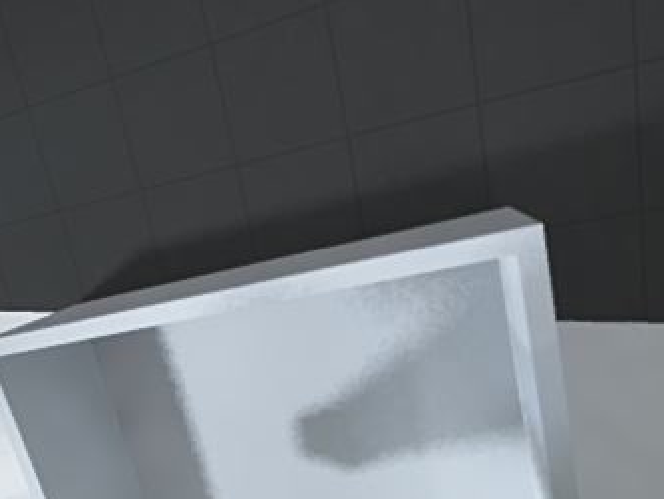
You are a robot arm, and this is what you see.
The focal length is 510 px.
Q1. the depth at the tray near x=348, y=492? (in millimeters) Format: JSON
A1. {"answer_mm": 121}

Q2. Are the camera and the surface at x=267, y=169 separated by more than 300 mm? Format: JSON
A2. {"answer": false}

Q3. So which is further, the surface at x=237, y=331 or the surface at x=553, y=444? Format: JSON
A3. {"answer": "surface at x=237, y=331"}

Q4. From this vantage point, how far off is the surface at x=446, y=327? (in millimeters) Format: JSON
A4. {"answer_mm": 111}

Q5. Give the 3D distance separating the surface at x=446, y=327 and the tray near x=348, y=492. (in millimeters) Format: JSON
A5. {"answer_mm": 48}

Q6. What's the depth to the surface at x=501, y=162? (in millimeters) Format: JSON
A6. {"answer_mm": 109}

